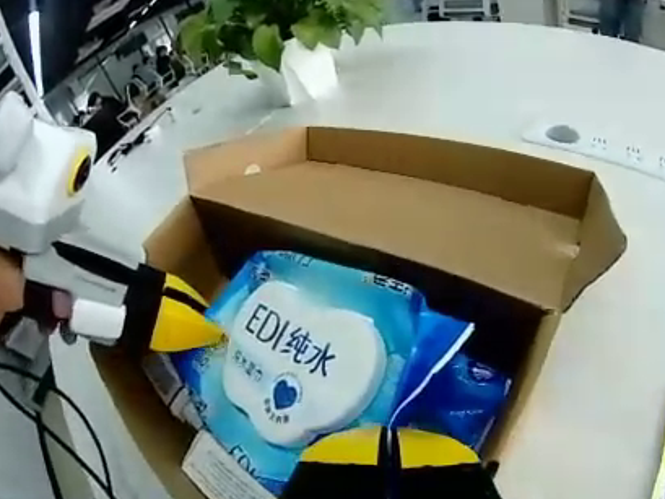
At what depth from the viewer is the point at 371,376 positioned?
126 mm

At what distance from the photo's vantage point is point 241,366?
169 millimetres

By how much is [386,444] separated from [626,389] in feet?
0.544

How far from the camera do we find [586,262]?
0.122 m

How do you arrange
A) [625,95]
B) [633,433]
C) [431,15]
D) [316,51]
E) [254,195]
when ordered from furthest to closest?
1. [431,15]
2. [316,51]
3. [625,95]
4. [254,195]
5. [633,433]

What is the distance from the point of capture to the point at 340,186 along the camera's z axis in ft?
0.910

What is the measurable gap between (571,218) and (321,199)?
187 mm

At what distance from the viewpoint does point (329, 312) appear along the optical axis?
0.156 metres

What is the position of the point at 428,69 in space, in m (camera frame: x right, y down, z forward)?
(0.159, -0.330, 0.540)

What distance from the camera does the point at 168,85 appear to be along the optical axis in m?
4.901

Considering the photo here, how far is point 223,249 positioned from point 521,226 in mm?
248

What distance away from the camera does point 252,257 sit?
0.746 feet

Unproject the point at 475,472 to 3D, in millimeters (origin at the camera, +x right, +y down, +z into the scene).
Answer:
(34, 57, 68)

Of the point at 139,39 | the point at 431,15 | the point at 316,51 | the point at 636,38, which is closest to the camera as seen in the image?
the point at 316,51

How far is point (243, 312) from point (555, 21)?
10.640ft

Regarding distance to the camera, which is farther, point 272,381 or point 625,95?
point 625,95

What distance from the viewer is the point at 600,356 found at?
15.7 cm

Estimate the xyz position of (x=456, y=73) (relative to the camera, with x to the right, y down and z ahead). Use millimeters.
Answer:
(193, -299, 493)

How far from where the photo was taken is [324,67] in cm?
57.9

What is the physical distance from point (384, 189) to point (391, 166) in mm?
60

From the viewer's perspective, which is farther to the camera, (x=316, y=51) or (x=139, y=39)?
(x=139, y=39)

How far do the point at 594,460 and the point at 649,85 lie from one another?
584 millimetres

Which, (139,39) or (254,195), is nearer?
(254,195)
